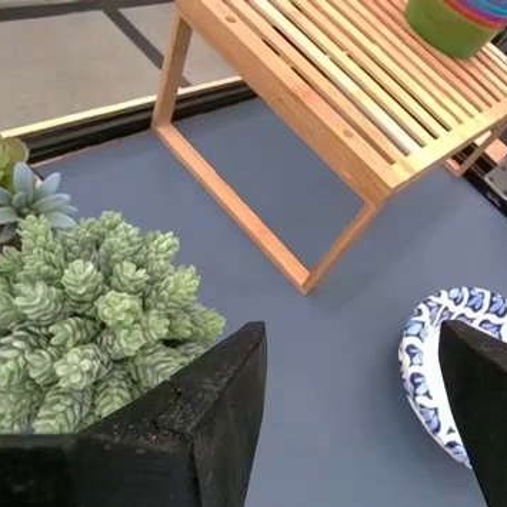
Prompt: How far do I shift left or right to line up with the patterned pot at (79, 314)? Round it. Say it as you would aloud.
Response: left: six inches

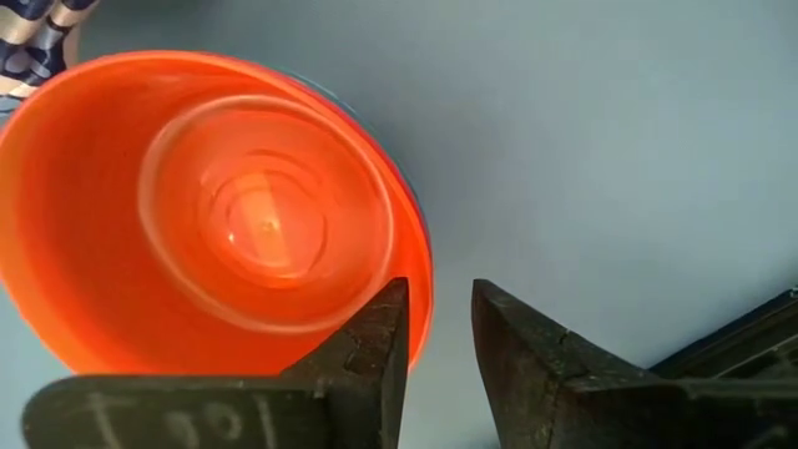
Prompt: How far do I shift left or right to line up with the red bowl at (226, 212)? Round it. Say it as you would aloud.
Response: left: three inches

